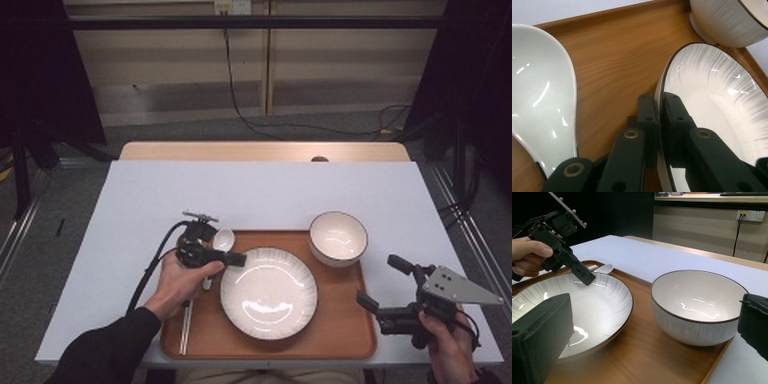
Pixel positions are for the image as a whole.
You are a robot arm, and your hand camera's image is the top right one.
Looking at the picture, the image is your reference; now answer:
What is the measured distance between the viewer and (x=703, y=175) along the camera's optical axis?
56 millimetres

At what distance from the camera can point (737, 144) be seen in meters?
0.178

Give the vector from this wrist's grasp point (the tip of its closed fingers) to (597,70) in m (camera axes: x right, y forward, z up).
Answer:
(-0.041, 0.015, 0.026)

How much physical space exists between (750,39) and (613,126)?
0.180 m

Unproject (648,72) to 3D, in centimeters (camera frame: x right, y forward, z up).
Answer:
(0.8, 15.5, 2.1)

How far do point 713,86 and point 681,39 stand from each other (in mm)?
67

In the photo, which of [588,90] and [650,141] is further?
[588,90]

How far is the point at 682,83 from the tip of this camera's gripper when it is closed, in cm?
5.5

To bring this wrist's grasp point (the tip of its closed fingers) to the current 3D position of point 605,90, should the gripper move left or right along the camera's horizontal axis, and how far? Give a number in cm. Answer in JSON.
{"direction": "left", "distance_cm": 3.5}

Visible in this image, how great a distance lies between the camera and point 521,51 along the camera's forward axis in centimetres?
9.0

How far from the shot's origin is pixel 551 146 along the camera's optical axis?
0.087 metres

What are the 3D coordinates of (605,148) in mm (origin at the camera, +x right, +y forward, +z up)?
(-22, 110, -33)

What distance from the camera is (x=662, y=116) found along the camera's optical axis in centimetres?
8.9

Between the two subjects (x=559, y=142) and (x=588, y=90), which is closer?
(x=559, y=142)

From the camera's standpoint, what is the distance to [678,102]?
90 millimetres

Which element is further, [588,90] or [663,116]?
[588,90]

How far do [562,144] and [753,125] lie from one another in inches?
7.62

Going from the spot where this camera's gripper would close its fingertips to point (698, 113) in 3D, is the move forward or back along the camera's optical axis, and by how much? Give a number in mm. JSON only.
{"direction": "forward", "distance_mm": 52}

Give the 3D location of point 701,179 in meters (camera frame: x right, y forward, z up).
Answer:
(0.021, 0.057, -0.028)

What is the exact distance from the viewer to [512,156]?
85 millimetres

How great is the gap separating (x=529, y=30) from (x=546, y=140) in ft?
0.193

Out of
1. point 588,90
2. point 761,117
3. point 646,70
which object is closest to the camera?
point 588,90

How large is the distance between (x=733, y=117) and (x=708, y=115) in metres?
0.039

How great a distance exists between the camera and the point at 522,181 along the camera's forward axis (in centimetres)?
8.4

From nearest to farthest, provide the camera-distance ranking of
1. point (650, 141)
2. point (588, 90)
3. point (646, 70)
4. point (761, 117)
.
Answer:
point (650, 141) < point (588, 90) < point (646, 70) < point (761, 117)

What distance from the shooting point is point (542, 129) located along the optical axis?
0.288 ft

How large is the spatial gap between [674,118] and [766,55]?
388mm
